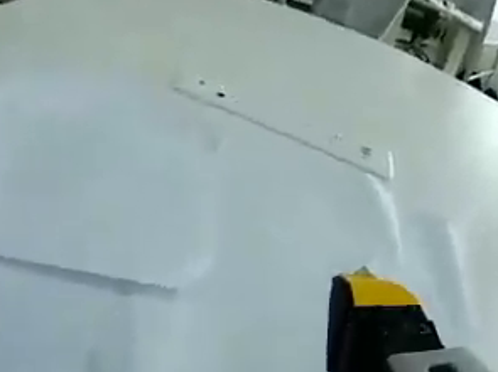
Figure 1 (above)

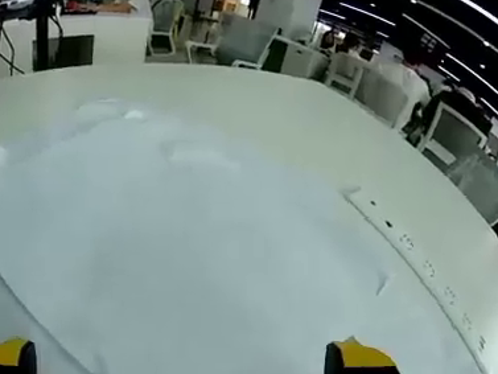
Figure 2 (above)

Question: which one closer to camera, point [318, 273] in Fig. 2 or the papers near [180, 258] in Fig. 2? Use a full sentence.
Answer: Comparing point [318, 273] in Fig. 2 with the papers near [180, 258] in Fig. 2, the nearer to the camera is the papers near [180, 258] in Fig. 2.

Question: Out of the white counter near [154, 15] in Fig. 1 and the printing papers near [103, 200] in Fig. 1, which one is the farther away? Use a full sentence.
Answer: Between the white counter near [154, 15] in Fig. 1 and the printing papers near [103, 200] in Fig. 1, the one lying at greater depth is the white counter.

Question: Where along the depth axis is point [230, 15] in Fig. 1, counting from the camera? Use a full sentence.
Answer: Measured from the camera, point [230, 15] in Fig. 1 is 27.4 inches away.

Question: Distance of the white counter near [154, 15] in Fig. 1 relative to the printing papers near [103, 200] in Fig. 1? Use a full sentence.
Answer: The printing papers near [103, 200] in Fig. 1 and the white counter near [154, 15] in Fig. 1 are 19.0 inches apart.

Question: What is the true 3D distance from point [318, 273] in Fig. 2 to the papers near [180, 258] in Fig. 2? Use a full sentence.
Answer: The distance of point [318, 273] in Fig. 2 from the papers near [180, 258] in Fig. 2 is about 4.0 inches.

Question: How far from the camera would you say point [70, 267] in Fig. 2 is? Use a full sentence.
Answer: The range from the camera to point [70, 267] in Fig. 2 is 5.1 inches.

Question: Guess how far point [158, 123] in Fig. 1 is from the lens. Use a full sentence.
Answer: Point [158, 123] in Fig. 1 is at a depth of 14.3 inches.

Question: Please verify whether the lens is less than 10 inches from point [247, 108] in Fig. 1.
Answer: No.

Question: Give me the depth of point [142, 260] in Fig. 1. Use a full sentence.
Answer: The estimated depth of point [142, 260] in Fig. 1 from the camera is 9.6 inches.

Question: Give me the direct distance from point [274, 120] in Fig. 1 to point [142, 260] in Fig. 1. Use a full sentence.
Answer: The vector from point [274, 120] in Fig. 1 to point [142, 260] in Fig. 1 has a length of 9.7 inches.

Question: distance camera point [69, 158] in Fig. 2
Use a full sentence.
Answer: The estimated depth of point [69, 158] in Fig. 2 from the camera is 8.0 inches.

